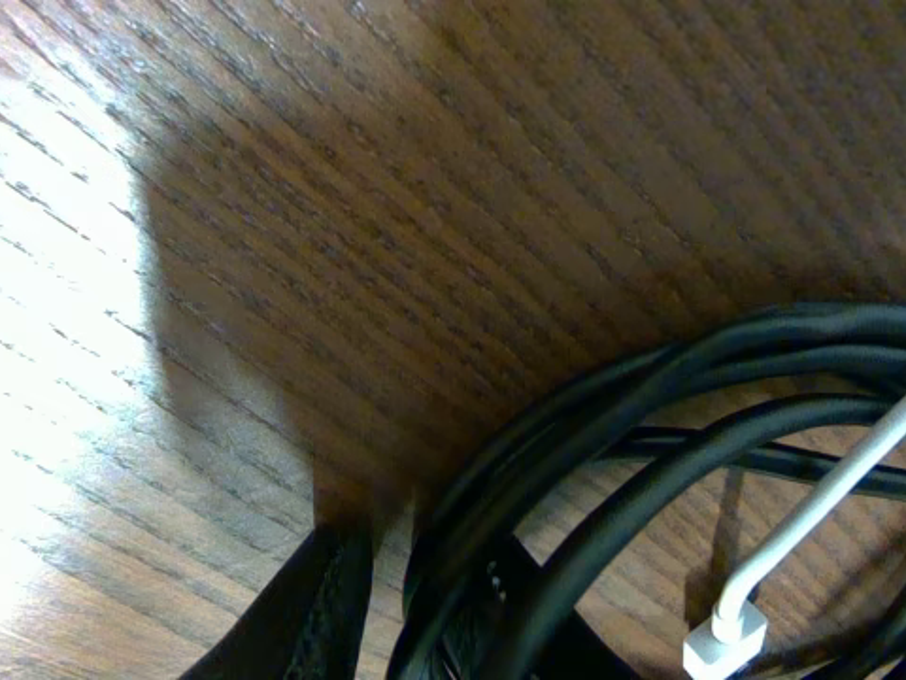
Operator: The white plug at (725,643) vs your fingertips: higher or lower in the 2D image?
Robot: Lower
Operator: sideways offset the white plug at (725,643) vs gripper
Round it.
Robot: Right 2 inches
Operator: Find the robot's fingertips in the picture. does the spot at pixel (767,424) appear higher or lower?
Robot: Higher
